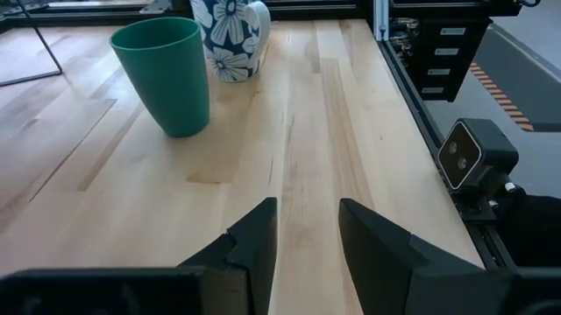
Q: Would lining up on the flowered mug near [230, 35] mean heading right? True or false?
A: false
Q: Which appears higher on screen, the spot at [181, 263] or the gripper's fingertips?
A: the gripper's fingertips
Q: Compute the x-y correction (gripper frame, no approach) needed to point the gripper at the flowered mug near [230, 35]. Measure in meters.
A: left: 0.074m, up: 0.080m
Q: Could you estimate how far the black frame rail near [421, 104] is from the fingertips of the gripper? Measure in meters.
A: around 0.286m
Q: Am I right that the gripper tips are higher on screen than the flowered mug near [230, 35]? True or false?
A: false
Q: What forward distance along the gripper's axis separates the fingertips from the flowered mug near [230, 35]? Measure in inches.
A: around 10.6in
